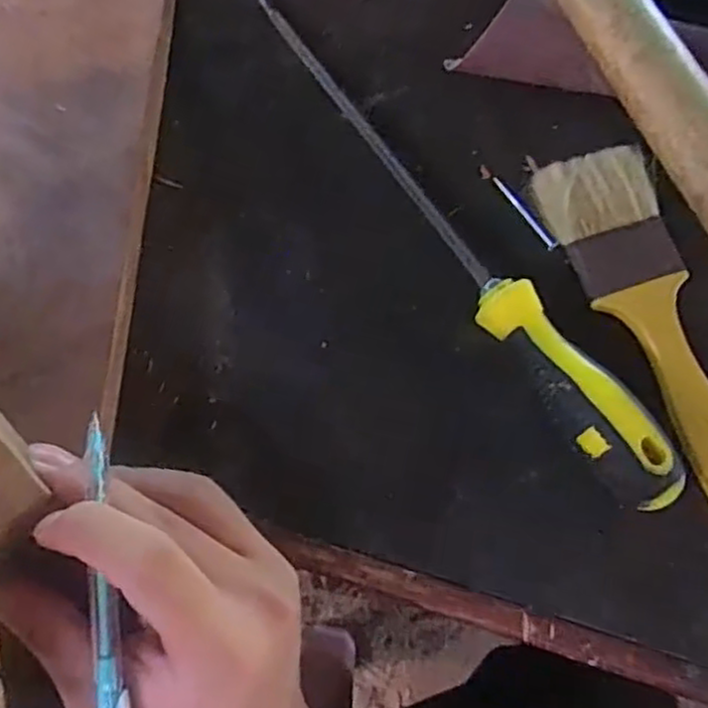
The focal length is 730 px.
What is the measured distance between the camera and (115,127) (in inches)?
12.10

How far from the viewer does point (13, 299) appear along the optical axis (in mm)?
282

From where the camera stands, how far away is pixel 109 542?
0.220m

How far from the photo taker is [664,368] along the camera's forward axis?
0.308m

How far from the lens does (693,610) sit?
30.1cm

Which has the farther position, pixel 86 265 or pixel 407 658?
pixel 407 658

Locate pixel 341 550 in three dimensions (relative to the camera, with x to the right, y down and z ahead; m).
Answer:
(-0.005, 0.078, 0.294)

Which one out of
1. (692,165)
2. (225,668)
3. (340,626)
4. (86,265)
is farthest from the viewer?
(340,626)

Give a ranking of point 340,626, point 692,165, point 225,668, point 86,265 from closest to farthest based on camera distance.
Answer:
point 225,668 < point 692,165 < point 86,265 < point 340,626

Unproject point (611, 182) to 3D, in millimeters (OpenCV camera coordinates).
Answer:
(113, -76, 323)

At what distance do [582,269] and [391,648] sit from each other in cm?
76.4

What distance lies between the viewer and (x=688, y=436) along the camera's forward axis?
1.003 ft

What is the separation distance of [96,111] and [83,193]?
38mm

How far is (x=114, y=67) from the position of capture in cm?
31.3

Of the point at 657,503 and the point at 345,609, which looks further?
the point at 345,609

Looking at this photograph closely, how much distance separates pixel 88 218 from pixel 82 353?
5.8 centimetres

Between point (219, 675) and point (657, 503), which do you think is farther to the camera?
point (657, 503)

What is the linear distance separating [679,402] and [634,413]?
0.130 ft

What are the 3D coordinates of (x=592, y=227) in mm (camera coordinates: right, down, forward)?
(105, -56, 322)

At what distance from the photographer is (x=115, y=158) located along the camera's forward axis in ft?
0.998

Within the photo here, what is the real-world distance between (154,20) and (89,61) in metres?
0.034

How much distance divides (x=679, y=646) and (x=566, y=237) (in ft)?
0.568

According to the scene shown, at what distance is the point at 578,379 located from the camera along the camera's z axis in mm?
287
